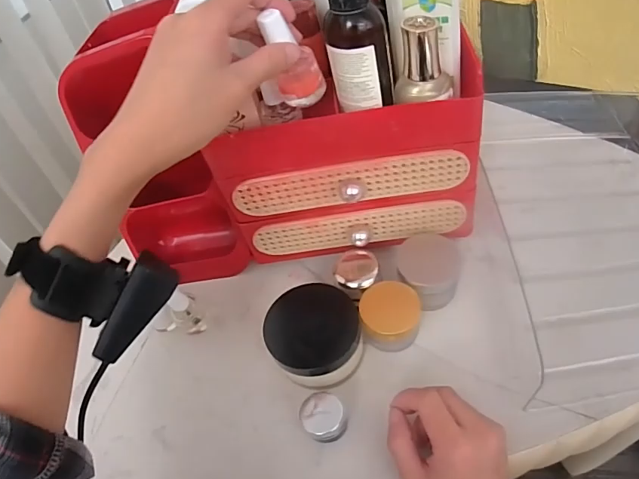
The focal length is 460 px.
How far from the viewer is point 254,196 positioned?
378 mm

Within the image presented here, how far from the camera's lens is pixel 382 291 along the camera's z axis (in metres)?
0.379

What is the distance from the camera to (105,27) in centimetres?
37.7

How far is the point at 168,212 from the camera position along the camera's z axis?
1.563ft

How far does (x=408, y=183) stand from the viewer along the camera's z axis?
368 millimetres

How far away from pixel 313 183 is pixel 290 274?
119 mm

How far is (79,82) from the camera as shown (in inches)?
13.41

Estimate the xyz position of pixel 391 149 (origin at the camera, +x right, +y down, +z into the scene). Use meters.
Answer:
(0.054, -0.069, 0.347)

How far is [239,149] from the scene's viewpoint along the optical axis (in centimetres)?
34.6

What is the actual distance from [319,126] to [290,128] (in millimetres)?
21

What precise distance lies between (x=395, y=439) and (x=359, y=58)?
26.6cm

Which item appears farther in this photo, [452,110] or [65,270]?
[452,110]

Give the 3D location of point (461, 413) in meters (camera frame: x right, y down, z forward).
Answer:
(0.099, 0.118, 0.292)

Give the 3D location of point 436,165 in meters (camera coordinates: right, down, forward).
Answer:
(0.092, -0.060, 0.355)

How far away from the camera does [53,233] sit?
21.0 centimetres

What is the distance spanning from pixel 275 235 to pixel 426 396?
196 mm

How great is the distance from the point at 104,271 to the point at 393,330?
0.224 meters

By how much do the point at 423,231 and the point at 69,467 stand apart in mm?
336

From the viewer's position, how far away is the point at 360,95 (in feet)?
1.039
